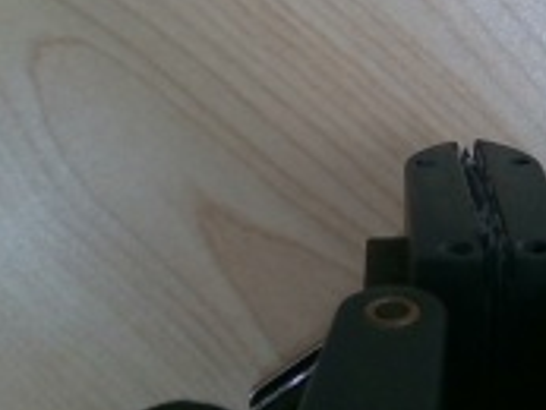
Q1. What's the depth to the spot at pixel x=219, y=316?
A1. 13.3 cm

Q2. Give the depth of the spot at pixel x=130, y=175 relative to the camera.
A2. 13.4 cm

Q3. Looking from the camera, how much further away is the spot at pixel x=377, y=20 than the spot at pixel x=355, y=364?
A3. 5.4 cm

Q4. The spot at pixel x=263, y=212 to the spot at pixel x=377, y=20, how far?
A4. 4.1 cm

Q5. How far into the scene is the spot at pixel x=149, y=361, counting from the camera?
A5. 13.7 cm

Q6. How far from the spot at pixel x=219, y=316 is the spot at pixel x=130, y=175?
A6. 3.1 cm

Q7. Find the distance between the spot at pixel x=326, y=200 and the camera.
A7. 12.6 cm

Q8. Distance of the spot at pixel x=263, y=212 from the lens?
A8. 12.9 cm

